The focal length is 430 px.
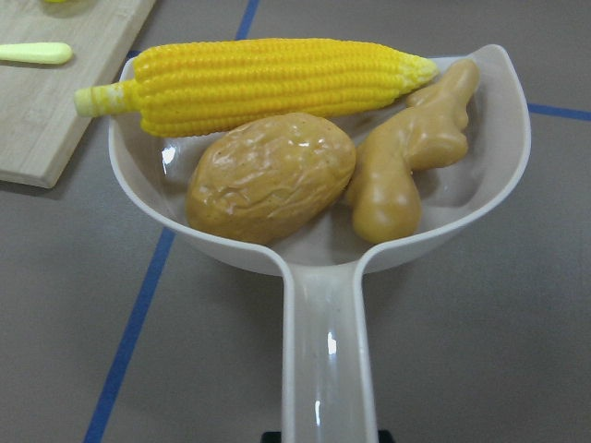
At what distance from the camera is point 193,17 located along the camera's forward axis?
0.412 meters

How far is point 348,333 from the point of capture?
0.147 meters

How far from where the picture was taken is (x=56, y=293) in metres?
0.285

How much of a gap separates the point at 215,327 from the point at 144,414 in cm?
6.3

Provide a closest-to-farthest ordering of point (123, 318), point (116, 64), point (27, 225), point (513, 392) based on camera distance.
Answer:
point (513, 392) < point (123, 318) < point (27, 225) < point (116, 64)

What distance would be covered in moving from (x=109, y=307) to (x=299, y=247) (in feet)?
0.470

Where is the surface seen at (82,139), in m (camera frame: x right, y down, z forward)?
(-0.172, -0.068, 0.346)

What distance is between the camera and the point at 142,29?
40.6cm

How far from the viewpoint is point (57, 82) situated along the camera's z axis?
35.8 cm

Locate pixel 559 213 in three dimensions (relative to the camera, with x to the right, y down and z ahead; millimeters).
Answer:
(187, -7, 305)

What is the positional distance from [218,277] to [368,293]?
10.1 cm

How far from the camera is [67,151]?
0.334 meters

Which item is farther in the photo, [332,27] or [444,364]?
[332,27]

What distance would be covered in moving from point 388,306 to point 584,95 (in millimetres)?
258

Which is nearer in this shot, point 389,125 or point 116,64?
point 389,125

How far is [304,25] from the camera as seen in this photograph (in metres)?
0.404

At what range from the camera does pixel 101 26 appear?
0.388 meters

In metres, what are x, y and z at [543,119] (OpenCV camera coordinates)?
(0.201, -0.085, 0.348)

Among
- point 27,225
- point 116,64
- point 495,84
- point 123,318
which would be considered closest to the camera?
point 495,84

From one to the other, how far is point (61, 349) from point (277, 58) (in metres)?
0.219

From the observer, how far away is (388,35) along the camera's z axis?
1.304 feet

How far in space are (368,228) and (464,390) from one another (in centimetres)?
12.7

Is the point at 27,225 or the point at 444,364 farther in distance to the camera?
the point at 27,225
